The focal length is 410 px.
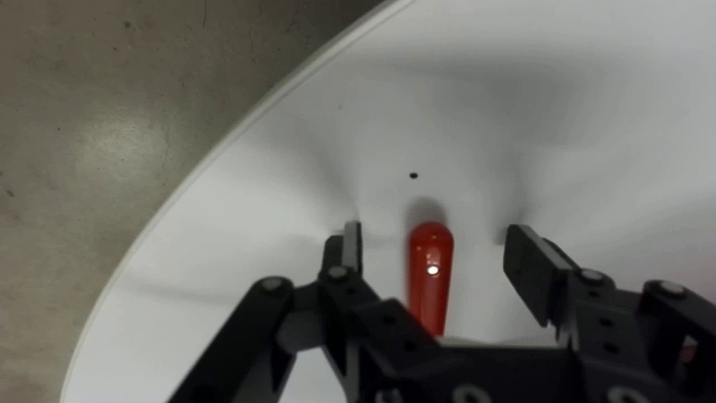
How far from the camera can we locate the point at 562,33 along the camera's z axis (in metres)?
0.130

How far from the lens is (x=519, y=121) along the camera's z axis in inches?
5.66

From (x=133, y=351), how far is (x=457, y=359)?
17.4 centimetres

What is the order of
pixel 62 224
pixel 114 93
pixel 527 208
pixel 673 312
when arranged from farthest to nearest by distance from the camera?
1. pixel 62 224
2. pixel 114 93
3. pixel 527 208
4. pixel 673 312

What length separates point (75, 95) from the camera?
0.909m

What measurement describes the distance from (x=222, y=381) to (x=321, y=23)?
33.18 inches

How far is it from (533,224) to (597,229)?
0.088 ft

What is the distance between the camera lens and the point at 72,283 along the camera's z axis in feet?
3.832

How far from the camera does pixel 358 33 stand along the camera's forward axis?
5.07 inches

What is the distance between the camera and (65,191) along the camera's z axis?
1.028 metres

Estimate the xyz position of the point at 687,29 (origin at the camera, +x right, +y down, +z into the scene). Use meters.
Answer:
(0.104, -0.054, 0.130)

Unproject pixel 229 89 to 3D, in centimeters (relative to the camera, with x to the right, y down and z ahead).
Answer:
(-28.0, -24.6, 90.0)

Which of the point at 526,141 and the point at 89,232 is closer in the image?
the point at 526,141

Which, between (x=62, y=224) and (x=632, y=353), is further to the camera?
(x=62, y=224)

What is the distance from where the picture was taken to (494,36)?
13.0 centimetres

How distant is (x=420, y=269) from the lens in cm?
15.9

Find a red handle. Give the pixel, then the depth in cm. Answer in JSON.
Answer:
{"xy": [430, 280], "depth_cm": 15.8}

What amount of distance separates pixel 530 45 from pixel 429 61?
32mm
